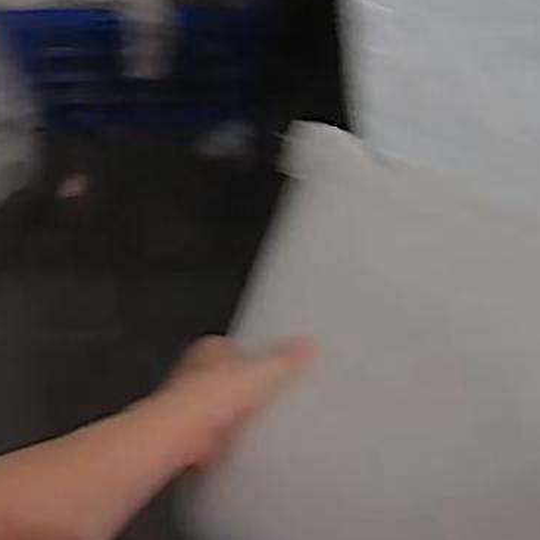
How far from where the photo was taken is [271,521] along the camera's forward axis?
70.8 cm

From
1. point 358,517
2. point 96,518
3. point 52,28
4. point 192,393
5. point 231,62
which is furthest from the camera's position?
point 231,62

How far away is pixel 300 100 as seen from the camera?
4.658 feet

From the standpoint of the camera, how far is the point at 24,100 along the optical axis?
4.531 ft

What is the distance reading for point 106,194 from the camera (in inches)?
60.31

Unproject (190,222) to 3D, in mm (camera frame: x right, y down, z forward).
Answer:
(-143, -85, 1564)

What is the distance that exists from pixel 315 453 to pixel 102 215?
2.996 ft

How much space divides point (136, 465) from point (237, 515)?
172 millimetres

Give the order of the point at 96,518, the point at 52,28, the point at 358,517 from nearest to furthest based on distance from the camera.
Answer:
1. the point at 96,518
2. the point at 358,517
3. the point at 52,28

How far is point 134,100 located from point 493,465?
3.256 feet

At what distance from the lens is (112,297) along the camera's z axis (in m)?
1.55

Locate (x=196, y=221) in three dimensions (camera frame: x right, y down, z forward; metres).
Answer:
(-0.132, -0.088, 1.565)

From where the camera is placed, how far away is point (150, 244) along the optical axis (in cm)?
155.7

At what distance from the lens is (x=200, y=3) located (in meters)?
1.41

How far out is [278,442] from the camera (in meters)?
0.72

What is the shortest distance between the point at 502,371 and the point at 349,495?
0.17 metres

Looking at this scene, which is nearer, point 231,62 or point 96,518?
point 96,518

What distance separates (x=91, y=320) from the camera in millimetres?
1540

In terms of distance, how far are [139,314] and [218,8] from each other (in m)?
0.55

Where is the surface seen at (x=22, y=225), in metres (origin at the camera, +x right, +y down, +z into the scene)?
(-0.428, -0.077, 1.498)

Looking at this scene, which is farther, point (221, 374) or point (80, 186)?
point (80, 186)

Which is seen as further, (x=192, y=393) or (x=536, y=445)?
(x=536, y=445)

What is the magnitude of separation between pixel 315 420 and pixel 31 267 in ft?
3.00
